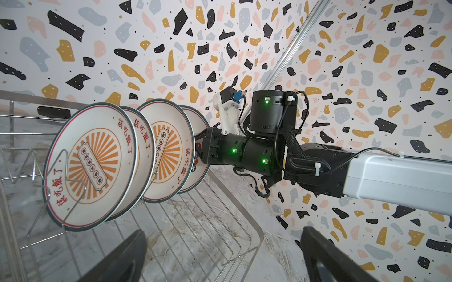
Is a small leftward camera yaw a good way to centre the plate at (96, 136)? yes
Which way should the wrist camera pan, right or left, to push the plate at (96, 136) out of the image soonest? right
